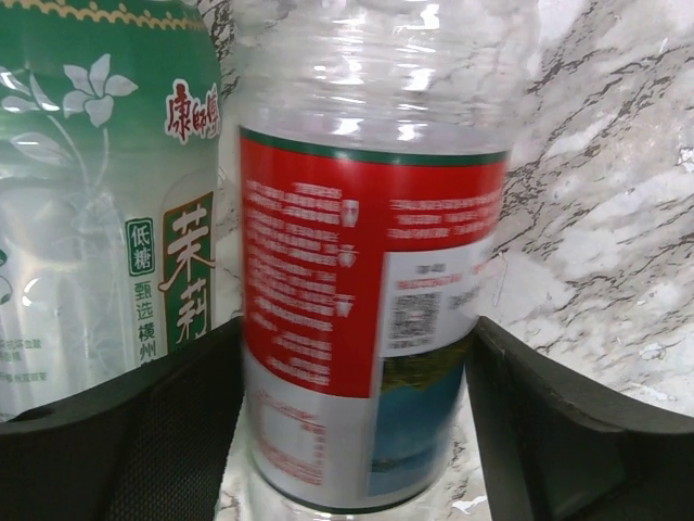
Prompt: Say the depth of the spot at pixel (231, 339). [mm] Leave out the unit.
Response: 130

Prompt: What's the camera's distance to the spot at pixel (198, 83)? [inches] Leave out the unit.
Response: 4.1

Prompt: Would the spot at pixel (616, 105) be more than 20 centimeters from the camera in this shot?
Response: no

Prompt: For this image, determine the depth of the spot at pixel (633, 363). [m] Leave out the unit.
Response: 0.162

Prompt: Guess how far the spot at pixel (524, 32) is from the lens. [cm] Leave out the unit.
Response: 12.7

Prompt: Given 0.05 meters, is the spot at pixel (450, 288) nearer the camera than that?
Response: no

